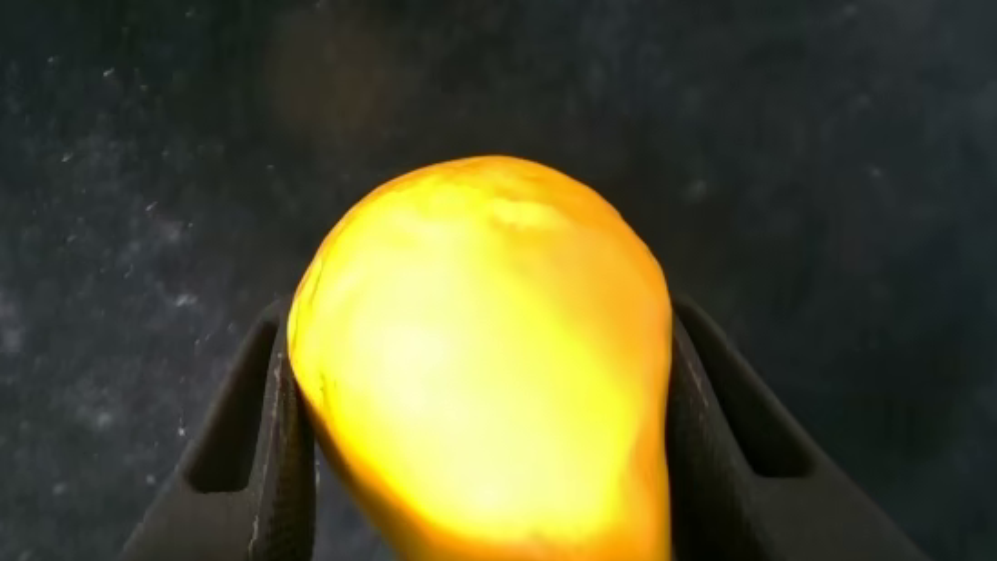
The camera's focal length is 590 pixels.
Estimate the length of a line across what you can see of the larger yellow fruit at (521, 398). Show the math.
Real size ≈ 5.1 cm
Opposite edges: (306, 398), (665, 398)
Size in pixels = 665 - 306 = 359 px
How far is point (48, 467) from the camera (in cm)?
15.4
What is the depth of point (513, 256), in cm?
7.9
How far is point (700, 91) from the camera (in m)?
0.16
